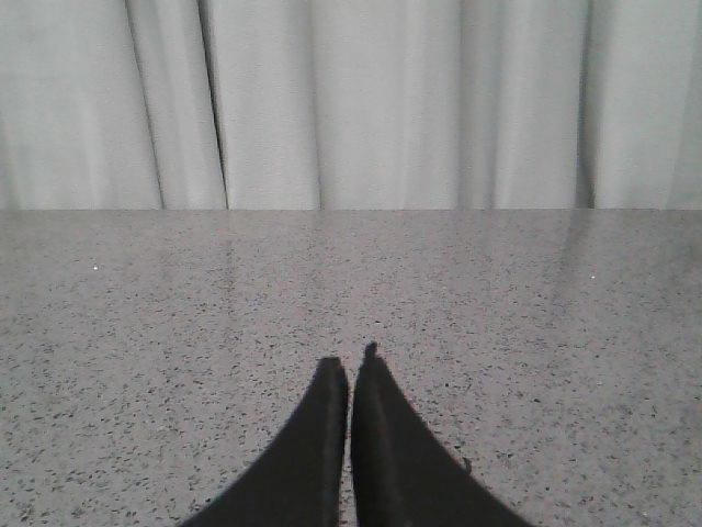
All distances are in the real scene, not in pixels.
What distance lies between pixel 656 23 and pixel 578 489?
511 millimetres

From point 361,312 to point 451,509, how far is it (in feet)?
1.033

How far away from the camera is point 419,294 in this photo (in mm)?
405

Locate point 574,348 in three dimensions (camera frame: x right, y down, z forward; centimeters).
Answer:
(13.5, 6.5, 33.1)

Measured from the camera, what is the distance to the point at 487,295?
40.2 cm

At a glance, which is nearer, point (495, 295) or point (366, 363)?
point (366, 363)

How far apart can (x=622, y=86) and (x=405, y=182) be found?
0.252m

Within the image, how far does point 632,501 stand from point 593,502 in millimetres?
16

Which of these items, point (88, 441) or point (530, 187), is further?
point (530, 187)

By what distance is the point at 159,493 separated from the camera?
0.226 metres

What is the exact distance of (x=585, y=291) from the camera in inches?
16.15

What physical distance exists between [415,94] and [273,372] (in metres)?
0.364

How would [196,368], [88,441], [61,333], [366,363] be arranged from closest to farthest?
[366,363]
[88,441]
[196,368]
[61,333]

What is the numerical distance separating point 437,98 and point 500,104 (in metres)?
0.077

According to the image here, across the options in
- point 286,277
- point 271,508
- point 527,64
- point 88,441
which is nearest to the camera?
point 271,508

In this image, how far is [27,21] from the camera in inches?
22.49

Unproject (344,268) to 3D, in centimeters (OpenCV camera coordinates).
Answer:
(-0.6, 2.2, 45.4)

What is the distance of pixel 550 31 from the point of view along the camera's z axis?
56.5 cm

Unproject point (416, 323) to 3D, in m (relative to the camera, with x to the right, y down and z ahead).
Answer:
(0.043, 0.055, 0.362)

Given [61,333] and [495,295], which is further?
[495,295]

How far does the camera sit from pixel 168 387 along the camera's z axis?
296mm

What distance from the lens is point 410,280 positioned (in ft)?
1.407

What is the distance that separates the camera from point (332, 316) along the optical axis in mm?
371
